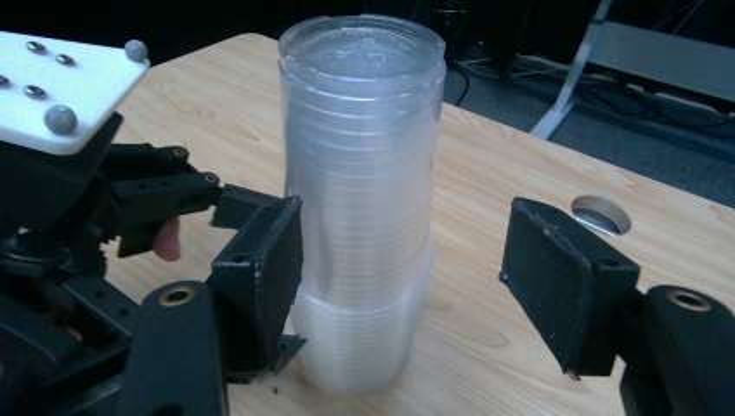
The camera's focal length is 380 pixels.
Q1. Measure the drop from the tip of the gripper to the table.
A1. The tips are 149 mm up.

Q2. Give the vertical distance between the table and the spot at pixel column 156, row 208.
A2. It's 111 mm up.

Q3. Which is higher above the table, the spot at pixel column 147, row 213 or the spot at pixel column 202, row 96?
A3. It's the spot at pixel column 147, row 213.

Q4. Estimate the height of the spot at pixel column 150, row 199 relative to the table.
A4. It's 117 mm up.

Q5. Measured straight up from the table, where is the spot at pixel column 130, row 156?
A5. Its height is 125 mm.

